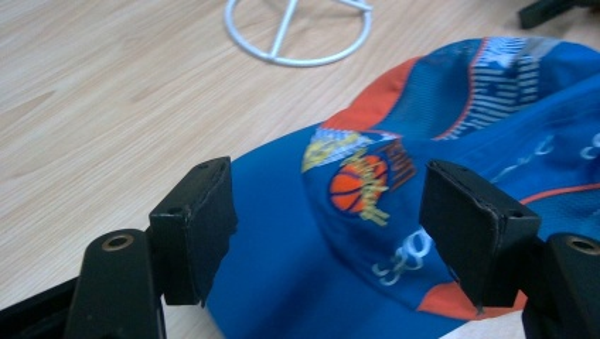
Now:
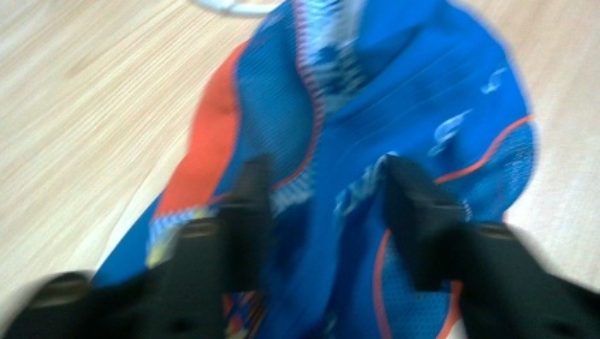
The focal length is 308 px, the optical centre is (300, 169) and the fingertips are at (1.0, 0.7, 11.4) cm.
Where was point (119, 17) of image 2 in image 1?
[179, 58]
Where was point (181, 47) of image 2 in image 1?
[230, 85]
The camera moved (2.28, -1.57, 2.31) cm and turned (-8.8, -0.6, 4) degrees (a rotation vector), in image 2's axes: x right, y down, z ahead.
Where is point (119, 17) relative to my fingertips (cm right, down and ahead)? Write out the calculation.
Same point in image 1: (179, 58)
Lens distortion: small
Without the rotation = (179, 58) rotated by (8.8, 0.6, -4) degrees = (165, 11)
Disparity in x = 165 − 119 = 46 px
Pixels from centre = 165 − 300 = -135 px
Depth = (focal length × move right − pixels from centre × move ahead) ÷ disparity = (308 × 2.28 − (-135) × 2.31) ÷ 46 = (702.24 − (-311.85)) ÷ 46 = 1014.09 ÷ 46 = 22.0 cm
Right of the camera ≈ -13.0 cm
Down from the camera ≈ -11.0 cm
Offset = (right, down, depth) − fingertips = (-13.0, -11.0, 22.0) − (1.0, 0.7, 11.4) = (-14.0, -11.7, 10.6) cm
If I closed now, would that point be between the fingertips? no
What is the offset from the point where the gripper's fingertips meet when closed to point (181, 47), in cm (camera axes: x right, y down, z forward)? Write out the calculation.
Same point in image 1: (230, 85)
Lens distortion: small
Without the rotation = (230, 85) rotated by (8.8, 0.6, -4) degrees = (222, 37)
Disparity in x = 222 − 181 = 41 px
Pixels from centre = 222 − 300 = -78 px
Depth = (focal length × move right − pixels from centre × move ahead) ÷ disparity = (308 × 2.28 − (-78) × 2.31) ÷ 41 = (702.24 − (-180.18)) ÷ 41 = 882.42 ÷ 41 = 21.5 cm
Right of the camera = (x − centre x) × depth ÷ focal length = (181 − 300) × 21.5 ÷ 308 = -8.3 cm
Down from the camera = (y − centre y) × depth ÷ focal length = (47 − 169) × 21.5 ÷ 308 = -8.5 cm
Offset = (right, down, depth) − fingertips = (-8.3, -8.5, 21.5) − (1.0, 0.7, 11.4) = (-9.3, -9.2, 10.1) cm
If I closed now, would that point be between the fingertips? no
